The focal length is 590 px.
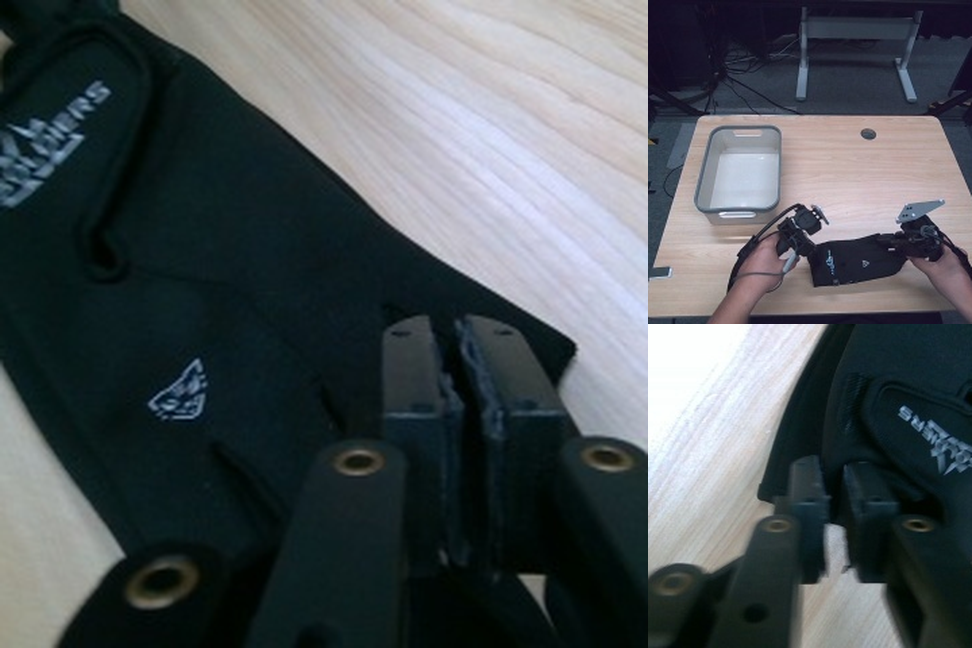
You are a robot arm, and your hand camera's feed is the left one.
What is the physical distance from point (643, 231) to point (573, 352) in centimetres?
4.4

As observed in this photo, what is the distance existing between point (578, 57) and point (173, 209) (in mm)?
141

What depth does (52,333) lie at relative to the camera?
18.2 cm

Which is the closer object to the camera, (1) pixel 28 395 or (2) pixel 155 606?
(2) pixel 155 606

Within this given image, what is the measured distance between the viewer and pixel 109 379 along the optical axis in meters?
0.177

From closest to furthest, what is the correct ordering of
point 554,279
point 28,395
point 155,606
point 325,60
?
point 155,606 → point 554,279 → point 28,395 → point 325,60

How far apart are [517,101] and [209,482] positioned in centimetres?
15.1

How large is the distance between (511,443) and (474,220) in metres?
0.114

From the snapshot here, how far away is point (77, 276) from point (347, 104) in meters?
0.103

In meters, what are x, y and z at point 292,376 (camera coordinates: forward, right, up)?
(0.170, -0.008, -0.015)

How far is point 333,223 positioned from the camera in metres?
0.182

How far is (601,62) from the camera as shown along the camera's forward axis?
0.607 ft

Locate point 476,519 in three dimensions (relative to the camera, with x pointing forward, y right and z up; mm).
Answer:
(80, 21, -28)

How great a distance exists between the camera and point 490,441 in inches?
2.98

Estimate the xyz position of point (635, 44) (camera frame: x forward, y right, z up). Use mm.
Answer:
(185, 104, 94)

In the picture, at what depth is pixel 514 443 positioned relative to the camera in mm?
74

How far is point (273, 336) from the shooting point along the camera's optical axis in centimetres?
17.5

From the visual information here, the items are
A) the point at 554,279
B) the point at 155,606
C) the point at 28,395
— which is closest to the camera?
the point at 155,606

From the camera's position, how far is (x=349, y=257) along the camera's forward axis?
17.7cm

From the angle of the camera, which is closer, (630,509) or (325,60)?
(630,509)

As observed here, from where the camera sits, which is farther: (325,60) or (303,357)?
(325,60)

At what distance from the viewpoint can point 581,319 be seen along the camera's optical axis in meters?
0.156

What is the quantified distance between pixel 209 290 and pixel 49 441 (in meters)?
0.063
